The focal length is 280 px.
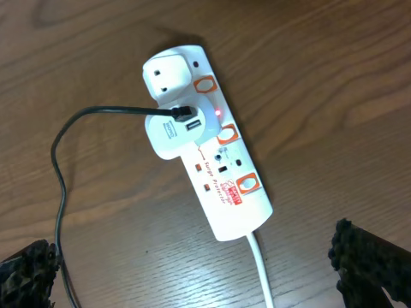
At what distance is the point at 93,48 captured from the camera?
0.319m

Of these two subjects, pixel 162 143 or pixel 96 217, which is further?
pixel 96 217

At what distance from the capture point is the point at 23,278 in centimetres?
7.2

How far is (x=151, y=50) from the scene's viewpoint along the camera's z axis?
0.311 meters

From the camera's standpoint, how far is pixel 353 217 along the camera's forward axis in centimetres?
30.0

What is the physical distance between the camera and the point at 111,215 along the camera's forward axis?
12.98 inches

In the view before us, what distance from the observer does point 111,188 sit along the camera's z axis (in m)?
0.327

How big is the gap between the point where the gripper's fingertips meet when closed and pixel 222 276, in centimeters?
25.0

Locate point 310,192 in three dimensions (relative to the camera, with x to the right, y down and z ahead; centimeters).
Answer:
(11.0, 4.1, 30.3)

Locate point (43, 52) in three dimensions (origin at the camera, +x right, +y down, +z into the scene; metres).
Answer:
(-0.201, -0.126, 0.326)

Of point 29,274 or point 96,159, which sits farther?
point 96,159

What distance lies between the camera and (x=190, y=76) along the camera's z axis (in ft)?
0.917

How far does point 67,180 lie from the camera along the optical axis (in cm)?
33.3

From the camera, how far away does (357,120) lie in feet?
0.965

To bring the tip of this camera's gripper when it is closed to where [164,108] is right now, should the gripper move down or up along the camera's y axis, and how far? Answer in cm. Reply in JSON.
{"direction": "up", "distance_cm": 7.5}

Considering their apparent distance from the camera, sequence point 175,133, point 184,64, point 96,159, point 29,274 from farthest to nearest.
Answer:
point 96,159
point 184,64
point 175,133
point 29,274

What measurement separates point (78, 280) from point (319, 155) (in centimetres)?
32.5

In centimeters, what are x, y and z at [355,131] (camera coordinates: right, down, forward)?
(15.2, -2.3, 29.5)

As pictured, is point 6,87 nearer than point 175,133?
No

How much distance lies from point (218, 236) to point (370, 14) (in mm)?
271

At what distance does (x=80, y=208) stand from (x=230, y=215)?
18.5 centimetres

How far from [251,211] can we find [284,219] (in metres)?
0.046

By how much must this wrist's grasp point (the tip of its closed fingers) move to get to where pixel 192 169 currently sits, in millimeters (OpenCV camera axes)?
(-5, -18, 197)

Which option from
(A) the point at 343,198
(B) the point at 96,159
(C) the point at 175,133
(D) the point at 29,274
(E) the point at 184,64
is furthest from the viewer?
(B) the point at 96,159

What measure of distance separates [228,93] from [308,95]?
82 mm

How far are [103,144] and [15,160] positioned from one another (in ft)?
0.416

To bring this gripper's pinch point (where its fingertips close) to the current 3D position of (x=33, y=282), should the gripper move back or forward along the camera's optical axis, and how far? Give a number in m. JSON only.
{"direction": "back", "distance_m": 0.017}
